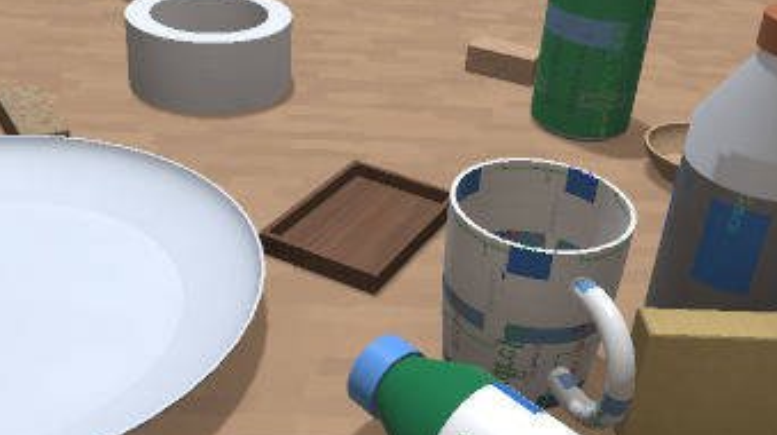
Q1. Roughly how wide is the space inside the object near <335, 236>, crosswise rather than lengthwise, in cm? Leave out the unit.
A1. 6

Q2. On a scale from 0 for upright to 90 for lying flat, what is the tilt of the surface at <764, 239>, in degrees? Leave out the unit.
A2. 0

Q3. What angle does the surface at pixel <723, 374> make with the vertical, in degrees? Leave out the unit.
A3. 0

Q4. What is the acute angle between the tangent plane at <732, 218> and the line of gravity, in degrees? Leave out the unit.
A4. 0

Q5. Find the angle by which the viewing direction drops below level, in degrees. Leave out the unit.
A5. 31

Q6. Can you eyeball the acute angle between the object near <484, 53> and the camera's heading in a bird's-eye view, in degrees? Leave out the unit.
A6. 68

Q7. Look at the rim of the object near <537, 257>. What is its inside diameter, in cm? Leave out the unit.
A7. 7

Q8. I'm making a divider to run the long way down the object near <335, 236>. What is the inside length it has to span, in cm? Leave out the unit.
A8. 9

